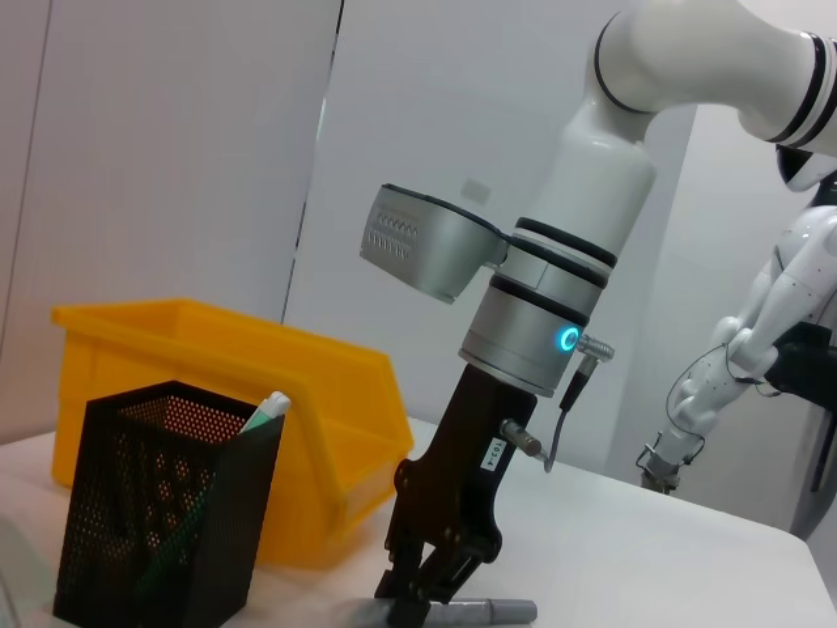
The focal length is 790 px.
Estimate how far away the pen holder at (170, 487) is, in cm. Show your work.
Real size: about 9.5 cm
Edge pixels: (73, 494), (261, 527)
Size in the image = sqrt((261 - 73)^2 + (527 - 494)^2) = 191 px
Distance = focal length * real size / size in the image = 790 * 9.5 / 191 = 39.3 cm
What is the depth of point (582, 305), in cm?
41.1
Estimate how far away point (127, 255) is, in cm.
67.0
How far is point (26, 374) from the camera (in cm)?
60.0
